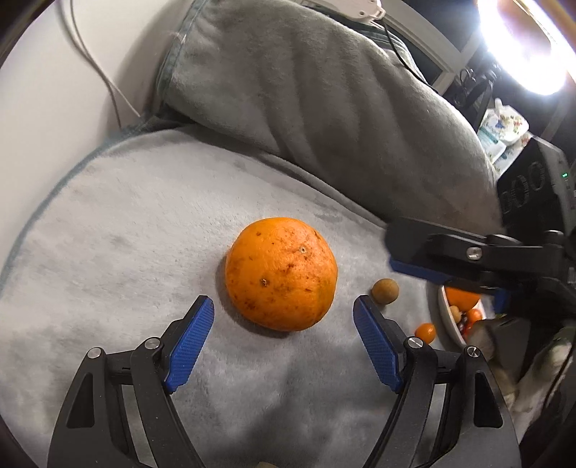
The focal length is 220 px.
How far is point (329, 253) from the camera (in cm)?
13.8
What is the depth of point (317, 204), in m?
0.25
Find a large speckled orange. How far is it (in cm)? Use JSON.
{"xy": [280, 275], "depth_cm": 11.4}
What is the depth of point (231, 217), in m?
0.18
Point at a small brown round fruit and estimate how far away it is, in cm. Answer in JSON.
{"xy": [385, 289], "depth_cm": 19.0}
